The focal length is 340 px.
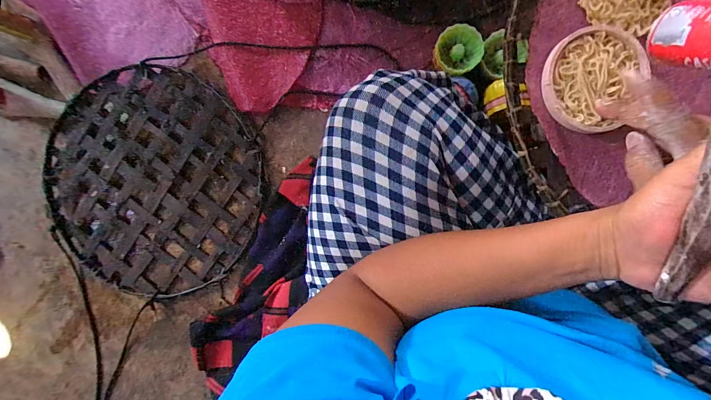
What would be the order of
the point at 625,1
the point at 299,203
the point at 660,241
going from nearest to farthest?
the point at 660,241, the point at 625,1, the point at 299,203

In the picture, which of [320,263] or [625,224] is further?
[320,263]

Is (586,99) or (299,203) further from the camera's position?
(299,203)

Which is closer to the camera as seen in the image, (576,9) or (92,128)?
(576,9)

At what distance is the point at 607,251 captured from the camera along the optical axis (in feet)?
0.722

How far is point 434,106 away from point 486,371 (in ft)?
0.767

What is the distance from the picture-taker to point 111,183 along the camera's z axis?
54.9cm

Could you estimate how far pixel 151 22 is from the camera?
0.526 m

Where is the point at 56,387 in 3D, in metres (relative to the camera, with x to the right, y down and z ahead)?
(-0.501, 0.315, 0.567)

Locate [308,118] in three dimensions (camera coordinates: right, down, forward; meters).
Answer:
(-0.074, -0.128, 0.531)

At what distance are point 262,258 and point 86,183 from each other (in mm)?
312

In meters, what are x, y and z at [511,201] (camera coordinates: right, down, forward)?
(0.170, 0.002, 0.368)

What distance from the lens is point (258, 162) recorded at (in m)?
0.536

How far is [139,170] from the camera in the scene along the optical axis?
541 mm

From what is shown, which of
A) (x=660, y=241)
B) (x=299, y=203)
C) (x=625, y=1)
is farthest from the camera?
(x=299, y=203)

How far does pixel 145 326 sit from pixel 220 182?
0.274 metres

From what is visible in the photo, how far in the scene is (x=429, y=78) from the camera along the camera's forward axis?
0.399 meters

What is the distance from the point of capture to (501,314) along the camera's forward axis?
0.829 ft

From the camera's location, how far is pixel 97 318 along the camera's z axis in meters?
0.528

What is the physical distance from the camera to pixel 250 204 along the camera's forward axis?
0.542m

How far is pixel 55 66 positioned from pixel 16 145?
17.2 centimetres

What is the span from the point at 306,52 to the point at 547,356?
48.3cm

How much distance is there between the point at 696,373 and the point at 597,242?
0.251 meters
